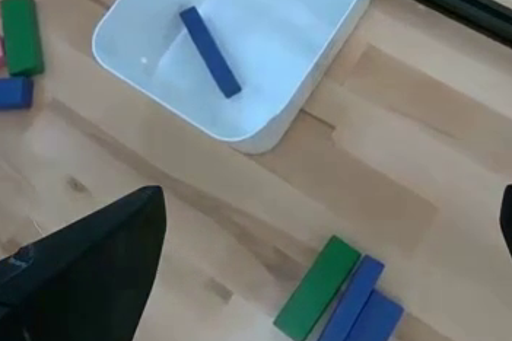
Input: Splitting the image down the middle, would the left piece hold less or more of the blue block located at 365,277 than the right piece?
A) more B) less
Output: B) less
Input: Taking x to grow rightward, would the offset dx = x_object - x_centre for the blue block located at 365,277 be positive or negative?
A) negative B) positive
Output: B) positive
